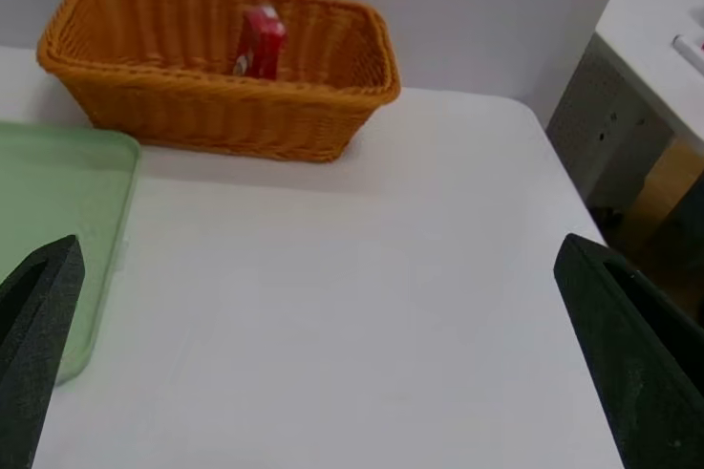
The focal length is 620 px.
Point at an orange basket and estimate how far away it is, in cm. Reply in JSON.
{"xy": [138, 45], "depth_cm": 62.3}
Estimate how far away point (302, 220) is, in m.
0.495
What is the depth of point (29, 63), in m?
0.619
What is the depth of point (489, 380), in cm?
40.6
